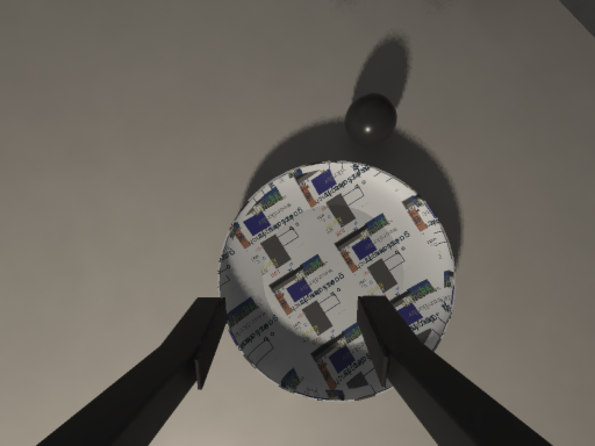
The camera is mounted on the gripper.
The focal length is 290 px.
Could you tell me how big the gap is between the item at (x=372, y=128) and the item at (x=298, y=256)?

0.6 inches

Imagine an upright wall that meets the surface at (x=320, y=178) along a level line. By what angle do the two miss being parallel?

59 degrees

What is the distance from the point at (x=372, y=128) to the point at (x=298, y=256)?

4.2 inches

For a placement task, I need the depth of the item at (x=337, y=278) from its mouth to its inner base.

0.8 inches

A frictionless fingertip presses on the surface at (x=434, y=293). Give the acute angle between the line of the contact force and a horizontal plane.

58 degrees

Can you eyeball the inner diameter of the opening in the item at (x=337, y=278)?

6.6 inches

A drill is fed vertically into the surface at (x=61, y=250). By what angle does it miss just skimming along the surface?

90 degrees

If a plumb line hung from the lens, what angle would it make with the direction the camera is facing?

4 degrees

